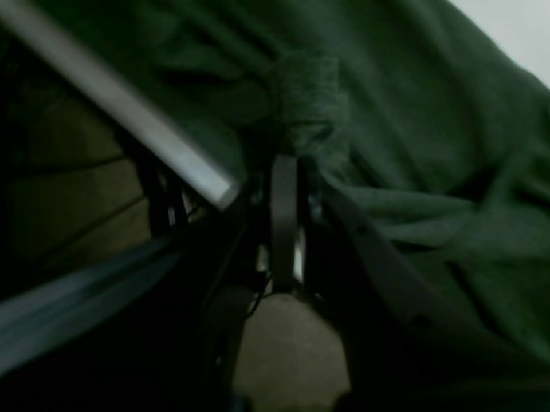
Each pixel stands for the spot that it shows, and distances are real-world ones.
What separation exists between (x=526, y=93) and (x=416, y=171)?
0.078m

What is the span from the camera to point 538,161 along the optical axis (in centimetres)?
17.2

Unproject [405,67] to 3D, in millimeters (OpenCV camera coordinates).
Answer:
(73, -77, 170)

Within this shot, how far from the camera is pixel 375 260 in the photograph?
69 millimetres

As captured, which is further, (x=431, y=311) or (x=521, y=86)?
(x=521, y=86)

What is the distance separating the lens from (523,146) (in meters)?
0.172

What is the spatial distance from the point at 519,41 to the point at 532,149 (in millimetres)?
71

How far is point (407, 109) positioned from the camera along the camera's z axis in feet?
0.562

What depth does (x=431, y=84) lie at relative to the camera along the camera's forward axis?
0.171 meters

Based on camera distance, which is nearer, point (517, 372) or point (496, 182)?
point (517, 372)

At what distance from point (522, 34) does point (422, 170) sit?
111mm

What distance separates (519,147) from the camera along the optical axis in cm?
17.2

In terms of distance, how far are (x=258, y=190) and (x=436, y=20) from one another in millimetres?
147

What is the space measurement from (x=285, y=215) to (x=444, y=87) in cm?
13.8

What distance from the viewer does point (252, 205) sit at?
93mm

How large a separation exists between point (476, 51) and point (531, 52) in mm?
52

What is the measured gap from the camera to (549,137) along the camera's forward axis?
171 millimetres

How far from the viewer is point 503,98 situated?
17.0cm

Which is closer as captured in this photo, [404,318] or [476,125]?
[404,318]

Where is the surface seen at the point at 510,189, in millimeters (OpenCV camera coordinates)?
(136, -10, 173)

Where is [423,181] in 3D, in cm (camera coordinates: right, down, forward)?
(8.4, -1.4, 17.3)
